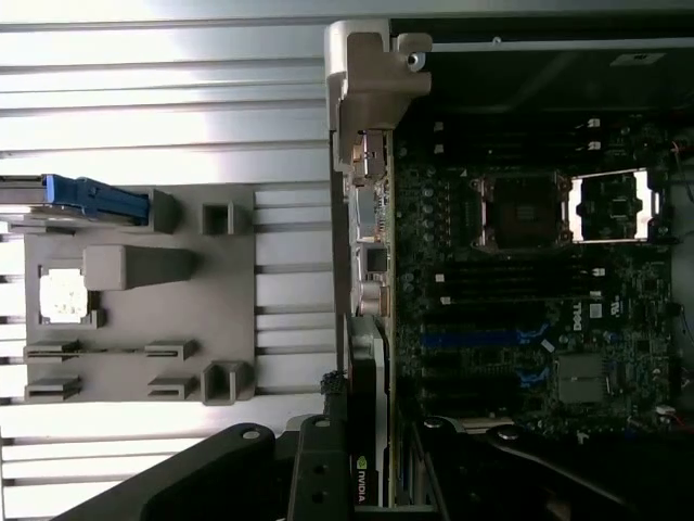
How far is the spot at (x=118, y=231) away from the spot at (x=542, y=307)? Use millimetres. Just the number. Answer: 396
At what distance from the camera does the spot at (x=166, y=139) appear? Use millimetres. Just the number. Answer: 409
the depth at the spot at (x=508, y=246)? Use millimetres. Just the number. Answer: 398
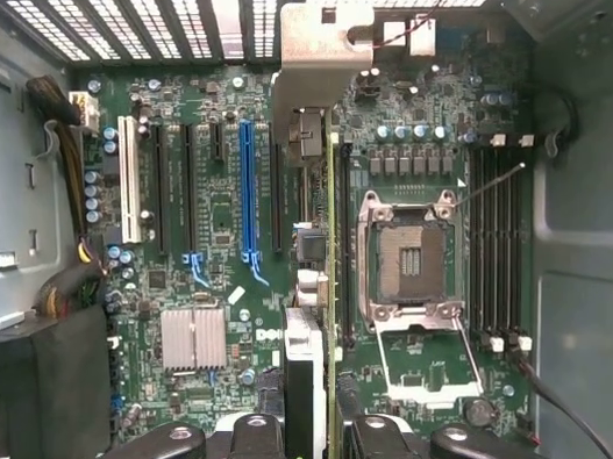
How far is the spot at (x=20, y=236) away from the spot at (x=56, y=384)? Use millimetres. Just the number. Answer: 84
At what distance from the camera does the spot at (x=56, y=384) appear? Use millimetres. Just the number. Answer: 221
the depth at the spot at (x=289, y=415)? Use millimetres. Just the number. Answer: 122
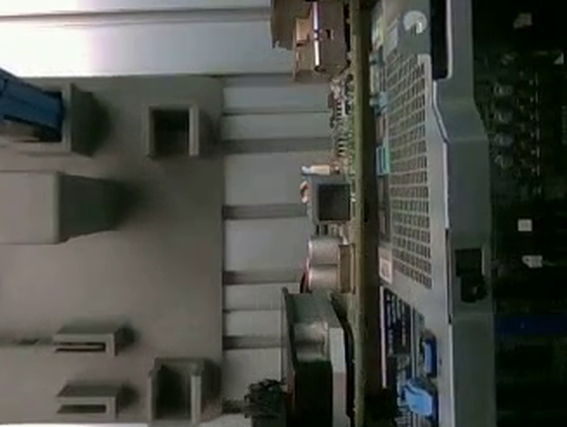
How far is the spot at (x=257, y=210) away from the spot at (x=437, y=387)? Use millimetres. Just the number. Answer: 178
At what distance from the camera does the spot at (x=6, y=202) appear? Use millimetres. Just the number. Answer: 267
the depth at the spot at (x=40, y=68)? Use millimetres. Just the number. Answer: 410
